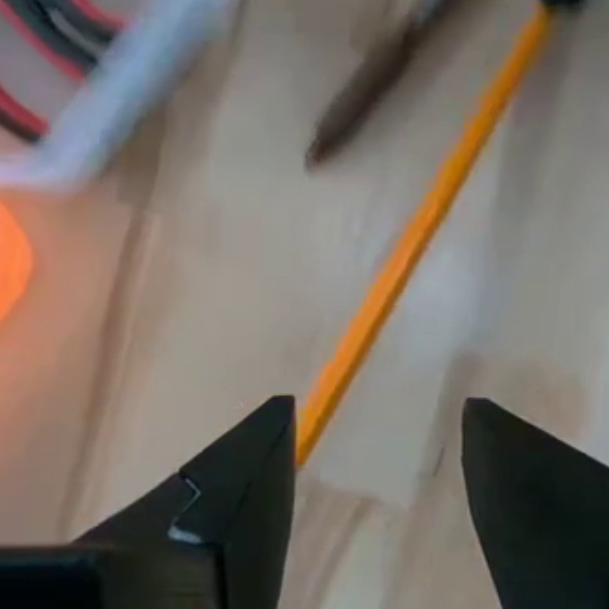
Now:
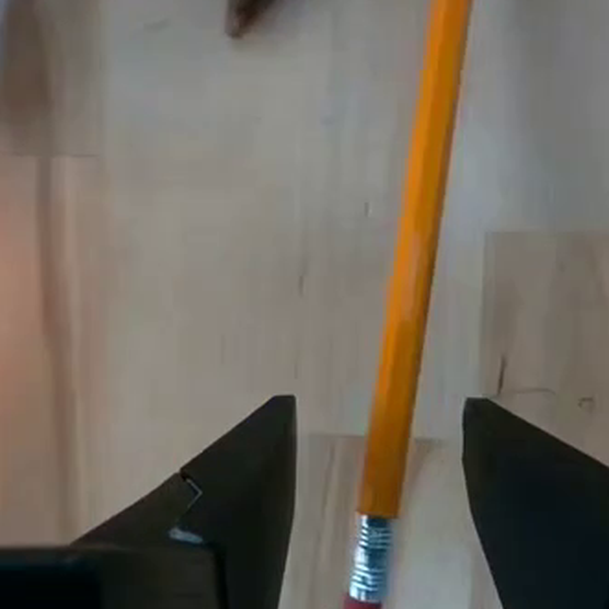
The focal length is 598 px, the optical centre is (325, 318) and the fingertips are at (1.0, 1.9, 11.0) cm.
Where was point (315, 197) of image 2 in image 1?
[333, 294]
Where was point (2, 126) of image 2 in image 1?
[116, 177]
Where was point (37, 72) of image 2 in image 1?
[154, 146]
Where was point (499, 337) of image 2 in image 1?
[444, 428]
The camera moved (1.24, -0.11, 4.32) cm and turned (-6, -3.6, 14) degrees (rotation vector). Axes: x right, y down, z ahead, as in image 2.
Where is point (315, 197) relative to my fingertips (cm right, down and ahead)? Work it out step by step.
In image 1: (333, 294)
Lens distortion: small
With the camera's turn undone = (333, 294) rotated by (6, 3.6, -14) degrees = (357, 225)
Disparity in x = 357 − 315 = 42 px
Pixels from centre = 357 − 325 = 32 px
Depth = (focal length × move right − pixels from centre × move ahead) / disparity = (598 × 1.24 − 32 × 4.32) / 42 = (741.52 − 138.24) / 42 = 603.28 / 42 = 14.4 cm
Right of the camera = (x − centre x) × depth / focal length = (315 − 325) × 14.4 / 598 = -0.2 cm
Down from the camera = (y − centre y) × depth / focal length = (197 − 318) × 14.4 / 598 = -2.9 cm
From the fingertips = (right, down, depth) − fingertips = (-0.2, -2.9, 14.4) − (1.0, 1.9, 11.0) = (-1.2, -4.8, 3.4) cm
Between the fingers? no
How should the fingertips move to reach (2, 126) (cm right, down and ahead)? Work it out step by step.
In image 1: (116, 177)
Lens distortion: small
With the camera's turn undone = (116, 177) rotated by (6, 3.6, -14) degrees = (117, 165)
Disparity in x = 117 − 2 = 115 px
Pixels from centre = 117 − 325 = -208 px
Depth = (focal length × move right − pixels from centre × move ahead) / disparity = (598 × 1.24 − (-208) × 4.32) / 115 = (741.52 − (-898.56)) / 115 = 1640.08 / 115 = 14.3 cm
Right of the camera = (x − centre x) × depth / focal length = (2 − 325) × 14.3 / 598 = -7.7 cm
Down from the camera = (y − centre y) × depth / focal length = (126 − 318) × 14.3 / 598 = -4.6 cm
From the fingertips = (right, down, depth) − fingertips = (-7.7, -4.6, 14.3) − (1.0, 1.9, 11.0) = (-8.7, -6.5, 3.3) cm
Between the fingers? no
